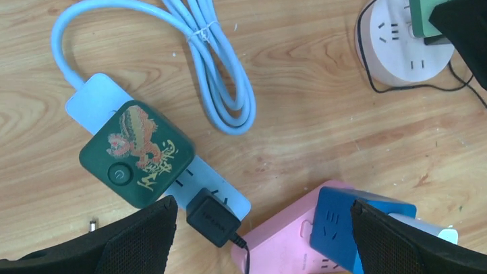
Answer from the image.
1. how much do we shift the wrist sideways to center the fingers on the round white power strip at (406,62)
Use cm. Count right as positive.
14.0
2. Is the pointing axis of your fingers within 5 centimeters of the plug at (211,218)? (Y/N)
N
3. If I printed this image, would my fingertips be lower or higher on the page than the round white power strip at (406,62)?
lower
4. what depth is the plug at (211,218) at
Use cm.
21.3
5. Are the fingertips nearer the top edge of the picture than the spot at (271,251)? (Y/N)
Y
